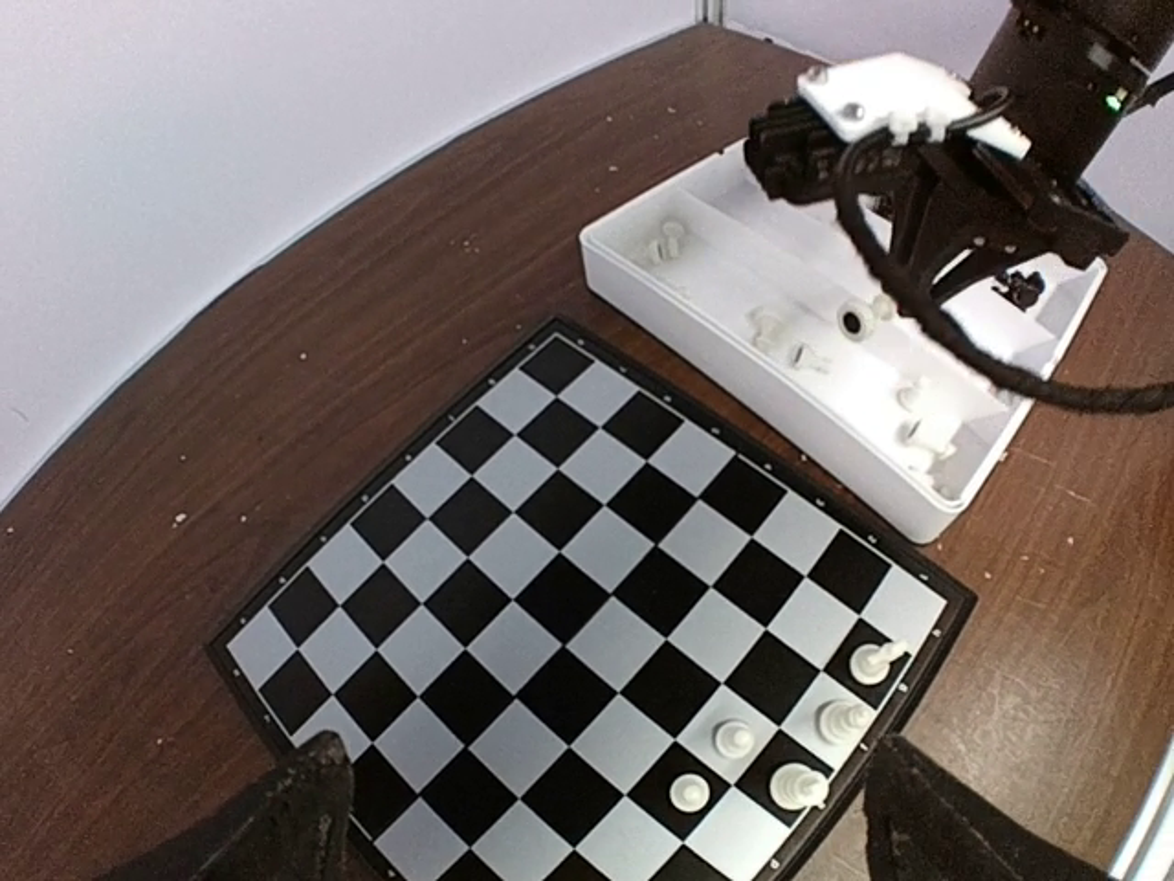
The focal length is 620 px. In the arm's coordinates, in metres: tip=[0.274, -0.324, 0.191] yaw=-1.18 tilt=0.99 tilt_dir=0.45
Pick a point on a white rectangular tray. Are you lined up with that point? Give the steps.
White rectangular tray: at (756, 252)
Where the gripper would land if it went straight down: (643, 795)
Gap right in the picture ≈ 0.079 m
Gap up in the picture ≈ 0.308 m
Picture right, in the arm's axes = (cos(yaw), sin(yaw)) = (cos(-1.18), sin(-1.18)) = (0.381, -0.925)
Picture up, in the arm's axes = (-sin(yaw), cos(yaw)) = (0.925, 0.381)
Move = gap right · picture right + gap up · picture up = 0.079 · (0.381, -0.925) + 0.308 · (0.925, 0.381) = (0.315, 0.044) m
New position = tip + move = (0.274, -0.324) + (0.315, 0.044) = (0.589, -0.280) m
Distance to move = √(0.315² + 0.044²) = 0.318 m
Lined up (within 0.02 m)? 0.318 ≥ 0.02, so no
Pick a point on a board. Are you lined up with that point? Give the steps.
Board: at (580, 579)
Where the gripper would land if it went straight down: (643, 795)
Gap right in the picture ≈ -0.028 m
Gap up in the picture ≈ 0.097 m
Picture right, in the arm's axes = (cos(yaw), sin(yaw)) = (cos(-1.18), sin(-1.18)) = (0.381, -0.925)
Picture up, in the arm's axes = (-sin(yaw), cos(yaw)) = (0.925, 0.381)
Move = gap right · picture right + gap up · picture up = -0.028 · (0.381, -0.925) + 0.097 · (0.925, 0.381) = (0.079, 0.063) m
New position = tip + move = (0.274, -0.324) + (0.079, 0.063) = (0.353, -0.261) m
Distance to move = √(0.079² + 0.063²) = 0.101 m
Lined up (within 0.02 m)? 0.101 ≥ 0.02, so no
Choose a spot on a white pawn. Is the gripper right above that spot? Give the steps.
White pawn: at (800, 788)
Where the gripper would land if it went straight down: (643, 795)
Gap right in the picture ≈ 0.065 m
Gap up in the picture ≈ -0.001 m
Picture right, in the arm's axes = (cos(yaw), sin(yaw)) = (cos(-1.18), sin(-1.18)) = (0.381, -0.925)
Picture up, in the arm's axes = (-sin(yaw), cos(yaw)) = (0.925, 0.381)
Move = gap right · picture right + gap up · picture up = 0.065 · (0.381, -0.925) + (-0.001) · (0.925, 0.381) = (0.024, -0.061) m
New position = tip + move = (0.274, -0.324) + (0.024, -0.061) = (0.298, -0.385) m
Distance to move = √(0.024² + (-0.061)²) = 0.066 m
Lined up (within 0.02 m)? 0.066 ≥ 0.02, so no
